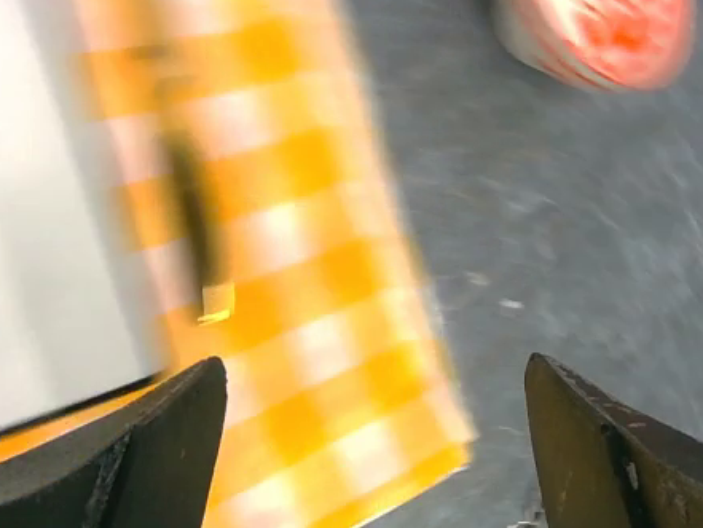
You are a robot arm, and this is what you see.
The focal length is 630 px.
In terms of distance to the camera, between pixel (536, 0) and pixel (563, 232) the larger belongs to pixel (563, 232).
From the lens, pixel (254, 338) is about 263 millimeters away.
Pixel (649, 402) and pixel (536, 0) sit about 239 millimeters from each other.
